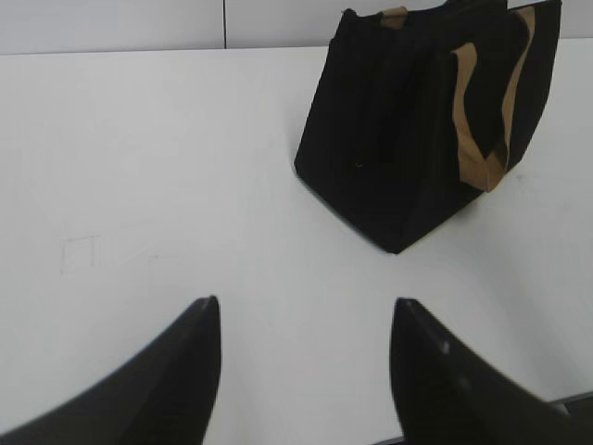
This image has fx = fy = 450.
How far does the camera sit from the spot at pixel [516, 338]?
A) 155mm
B) 396mm
C) 247mm
B
Depth ordering question: the spot at pixel [101, 264] in front of the spot at pixel [54, 362] relative to the camera?
A) Yes
B) No
B
In this picture, how far from the camera is the spot at pixel [502, 70]?
A) 372mm
B) 201mm
A
Tell me the distance from the viewpoint to the spot at pixel [388, 89].
A) 541mm
B) 807mm
C) 363mm
C
Estimate depth: the spot at pixel [216, 261].
A) 260mm
B) 436mm
C) 733mm
B
Could you estimate how far the spot at pixel [7, 290] is from the camera?
A) 403mm
B) 789mm
A
Tell me how far it is between the spot at pixel [502, 70] and the spot at pixel [388, 89].
A) 96mm
B) 53mm
A
